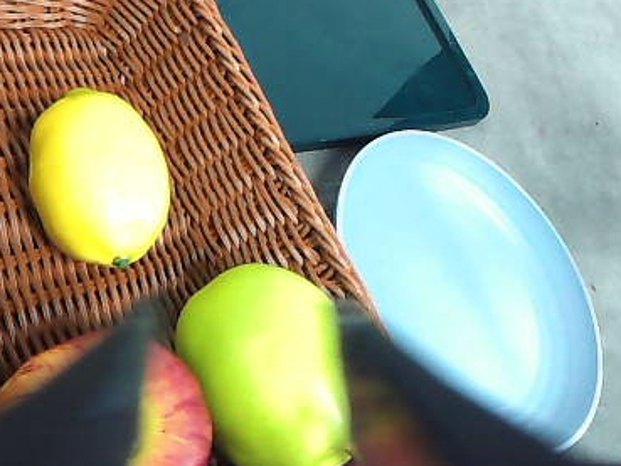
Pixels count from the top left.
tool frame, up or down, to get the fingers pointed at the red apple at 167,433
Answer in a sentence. For pointing at the red apple at 167,433, the required vertical shift in the gripper's own frame is down.
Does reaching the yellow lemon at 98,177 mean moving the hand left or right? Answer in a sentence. To line up with the yellow lemon at 98,177, the gripper must shift left.
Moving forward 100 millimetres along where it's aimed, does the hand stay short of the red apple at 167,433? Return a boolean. False
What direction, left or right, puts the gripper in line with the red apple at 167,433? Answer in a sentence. The red apple at 167,433 is positioned to the gripper's left.
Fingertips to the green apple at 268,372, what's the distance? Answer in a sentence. The green apple at 268,372 is located 15.0 centimetres from the end effector's fingertips.
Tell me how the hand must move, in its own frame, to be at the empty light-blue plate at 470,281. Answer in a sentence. Using the gripper's own axes, the move from the fingertips to the empty light-blue plate at 470,281 is 14.0 centimetres right, 16.3 centimetres down and 30.6 centimetres forward.
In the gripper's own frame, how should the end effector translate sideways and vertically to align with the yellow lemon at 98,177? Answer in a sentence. Aligning the claw with the yellow lemon at 98,177 in the gripper's own frame takes 5.7 centimetres left and 3.7 centimetres down.
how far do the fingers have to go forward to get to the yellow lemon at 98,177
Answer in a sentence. Counting only the direction the gripper points, the yellow lemon at 98,177 is ahead of the jaw tips by 16.3 centimetres.
